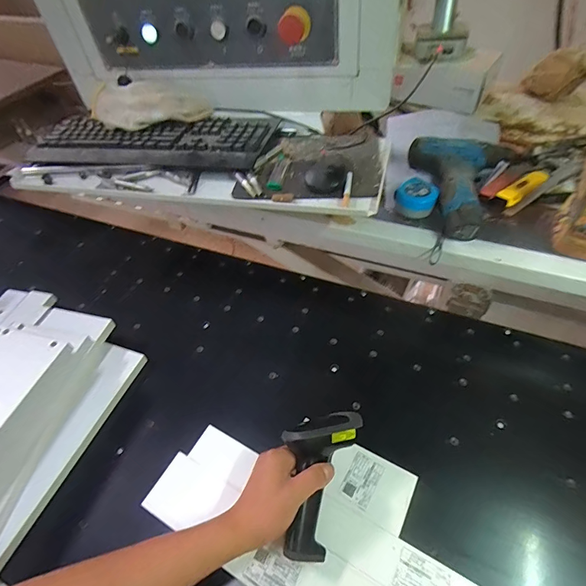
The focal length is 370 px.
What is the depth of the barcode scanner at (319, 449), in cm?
43.5
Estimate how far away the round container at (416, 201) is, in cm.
61.8
